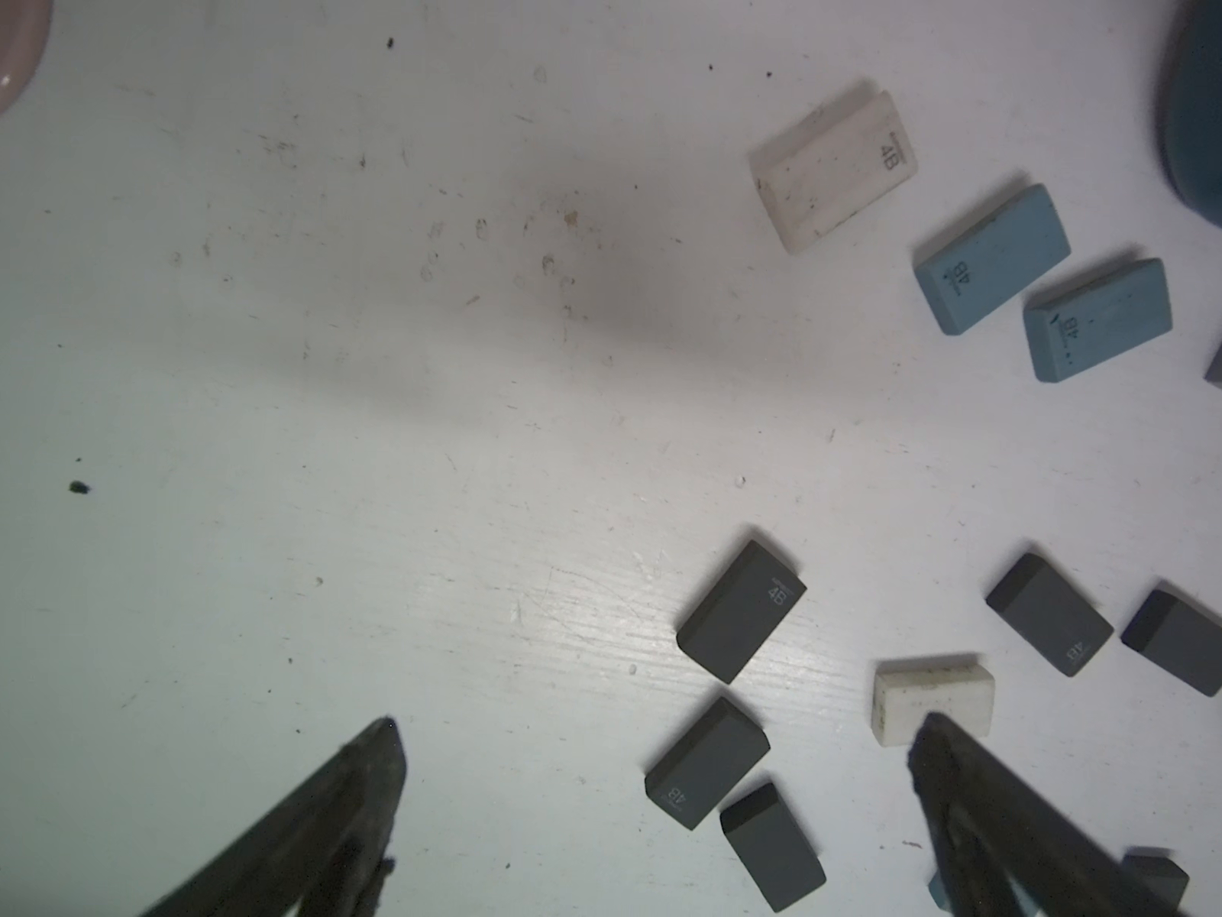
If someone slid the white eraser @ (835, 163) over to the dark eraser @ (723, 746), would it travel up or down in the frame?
down

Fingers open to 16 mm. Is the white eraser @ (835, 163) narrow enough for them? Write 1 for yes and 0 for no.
0

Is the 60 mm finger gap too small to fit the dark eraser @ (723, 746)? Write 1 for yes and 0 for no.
0

